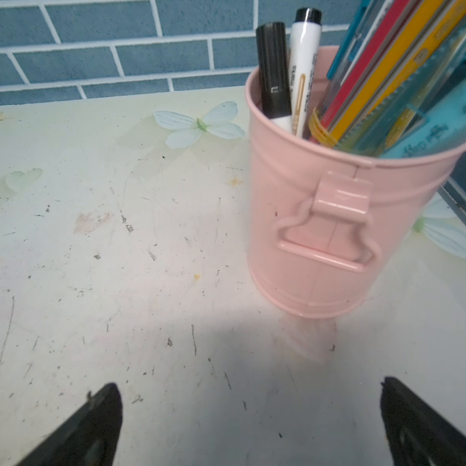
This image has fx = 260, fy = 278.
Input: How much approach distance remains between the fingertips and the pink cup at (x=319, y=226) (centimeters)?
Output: 4.1
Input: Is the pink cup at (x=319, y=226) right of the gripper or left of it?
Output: right
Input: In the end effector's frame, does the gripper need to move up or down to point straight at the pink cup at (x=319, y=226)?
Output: up
